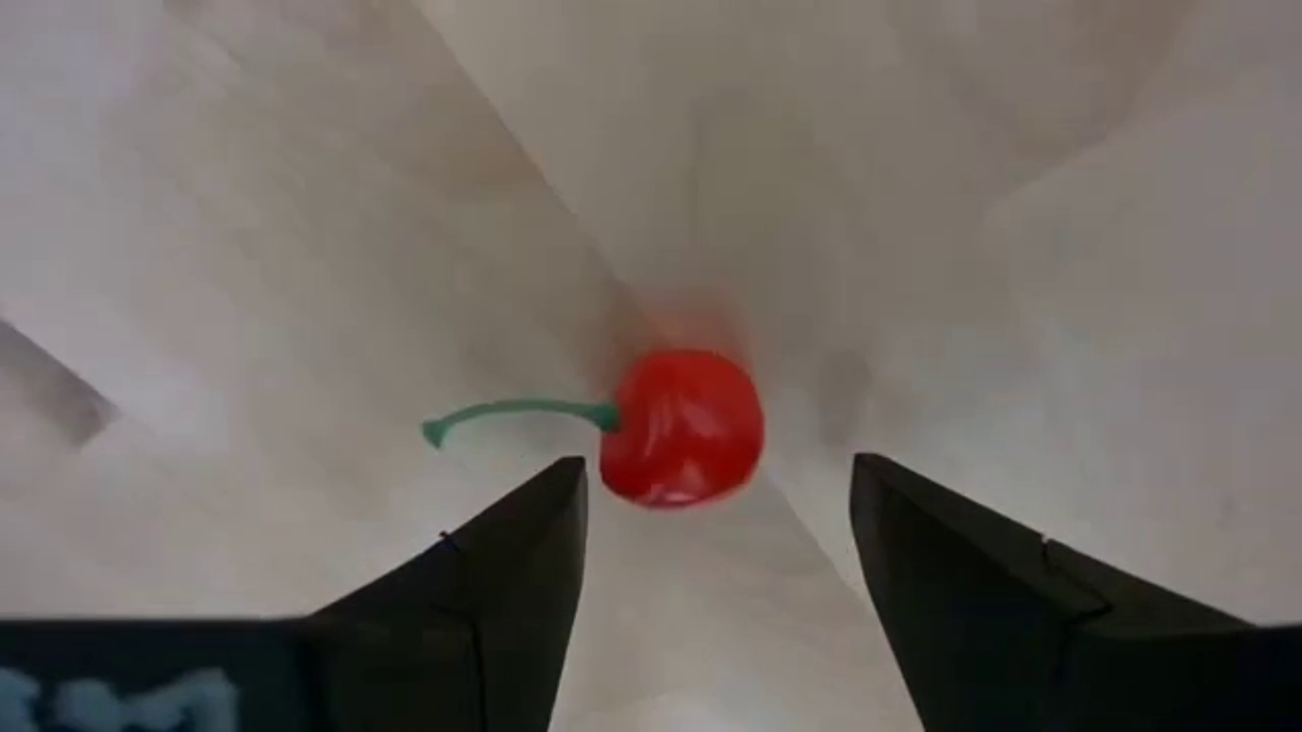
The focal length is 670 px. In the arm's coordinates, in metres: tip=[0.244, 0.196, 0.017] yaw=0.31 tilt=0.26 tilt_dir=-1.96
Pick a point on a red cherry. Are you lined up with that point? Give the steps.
Red cherry: at (682, 425)
Spot straight below the gripper: (721, 484)
Offset right in the image ~ -0.007 m
Offset up in the image ~ 0.011 m
Image right, in the arm's axes = (cos(yaw), sin(yaw)) = (cos(0.31), sin(0.31)) = (0.952, 0.305)
Image up, in the arm's axes = (-sin(yaw), cos(yaw)) = (-0.305, 0.952)
Move = offset right * image right + offset up * image up = -0.007 * (0.952, 0.305) + 0.011 * (-0.305, 0.952) = (-0.010, 0.008) m
Target = tip + move = (0.244, 0.196) + (-0.010, 0.008) = (0.234, 0.204) m
Distance to move = sqrt((-0.010)**2 + 0.008**2) = 0.013 m
Lined up (within 0.02 m)? 0.013 < 0.02, so yes
